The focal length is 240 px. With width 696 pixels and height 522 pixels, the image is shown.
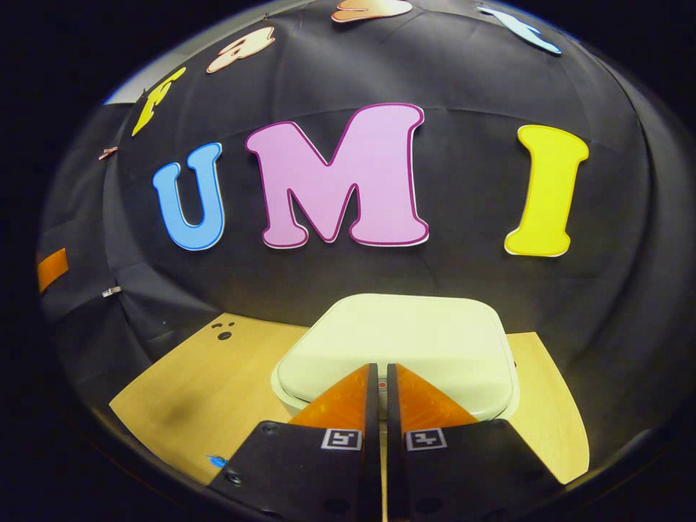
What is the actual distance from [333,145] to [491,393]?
1.420ft

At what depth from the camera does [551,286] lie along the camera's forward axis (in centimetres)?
36.3

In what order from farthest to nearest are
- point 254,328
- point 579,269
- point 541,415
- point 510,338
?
point 254,328 → point 510,338 → point 579,269 → point 541,415

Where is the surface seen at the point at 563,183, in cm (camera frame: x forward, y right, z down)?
(25.2, 37.0, -16.6)

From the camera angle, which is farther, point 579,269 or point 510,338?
point 510,338

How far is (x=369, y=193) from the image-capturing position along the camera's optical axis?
1.252 ft

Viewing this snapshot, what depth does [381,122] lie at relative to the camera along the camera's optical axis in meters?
0.32

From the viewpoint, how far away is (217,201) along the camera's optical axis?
0.48 meters

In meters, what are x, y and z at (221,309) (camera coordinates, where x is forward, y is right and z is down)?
(0.756, -0.477, 0.194)

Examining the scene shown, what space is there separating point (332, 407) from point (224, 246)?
56.6 centimetres

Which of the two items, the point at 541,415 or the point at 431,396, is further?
the point at 541,415

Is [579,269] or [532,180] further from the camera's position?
[579,269]

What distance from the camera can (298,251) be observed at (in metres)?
0.49

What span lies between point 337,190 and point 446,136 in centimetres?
21.4

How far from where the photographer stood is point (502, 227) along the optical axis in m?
0.34

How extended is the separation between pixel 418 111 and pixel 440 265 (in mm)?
325

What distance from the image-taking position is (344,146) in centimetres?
35.4

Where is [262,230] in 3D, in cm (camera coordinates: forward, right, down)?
(48.8, -19.2, -7.7)

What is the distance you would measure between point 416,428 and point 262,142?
20.22 inches

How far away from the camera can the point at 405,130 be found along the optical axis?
1.027 ft

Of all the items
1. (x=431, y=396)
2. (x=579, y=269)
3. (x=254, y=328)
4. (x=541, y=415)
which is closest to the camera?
(x=431, y=396)

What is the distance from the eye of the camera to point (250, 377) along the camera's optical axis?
0.46 meters

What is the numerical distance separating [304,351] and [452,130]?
1.323 ft
